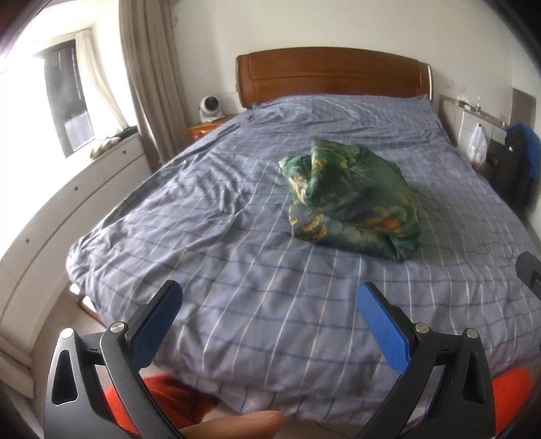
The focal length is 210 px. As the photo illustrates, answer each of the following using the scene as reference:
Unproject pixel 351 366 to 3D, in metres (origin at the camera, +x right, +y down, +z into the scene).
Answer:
(0.109, 0.188, 0.213)

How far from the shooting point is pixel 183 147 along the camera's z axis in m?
2.088

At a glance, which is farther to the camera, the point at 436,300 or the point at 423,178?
the point at 423,178

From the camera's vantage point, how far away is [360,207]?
11.77 inches

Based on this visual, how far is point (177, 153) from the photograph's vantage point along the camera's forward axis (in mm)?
2016

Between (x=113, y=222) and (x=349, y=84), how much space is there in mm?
1899

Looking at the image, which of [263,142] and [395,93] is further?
[395,93]

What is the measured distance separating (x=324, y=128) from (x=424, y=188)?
0.693 m

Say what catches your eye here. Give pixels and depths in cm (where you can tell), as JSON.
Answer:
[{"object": "white cabinet", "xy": [68, 189]}, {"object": "wooden headboard", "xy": [331, 74], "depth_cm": 139.5}, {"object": "blue checked cover", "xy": [237, 263], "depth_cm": 39.4}]

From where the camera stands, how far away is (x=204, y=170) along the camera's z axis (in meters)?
0.720

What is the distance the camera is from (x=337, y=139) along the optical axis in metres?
0.900

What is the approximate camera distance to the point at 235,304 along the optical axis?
32.1 cm

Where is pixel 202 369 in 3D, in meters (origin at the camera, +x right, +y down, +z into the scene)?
(-0.101, 0.222, 0.252)

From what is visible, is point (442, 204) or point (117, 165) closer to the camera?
point (442, 204)

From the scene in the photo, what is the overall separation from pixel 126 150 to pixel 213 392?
6.607 ft

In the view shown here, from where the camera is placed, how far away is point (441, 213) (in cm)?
43.2

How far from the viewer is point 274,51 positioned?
1.398 metres

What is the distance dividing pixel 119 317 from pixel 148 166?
1.973 meters
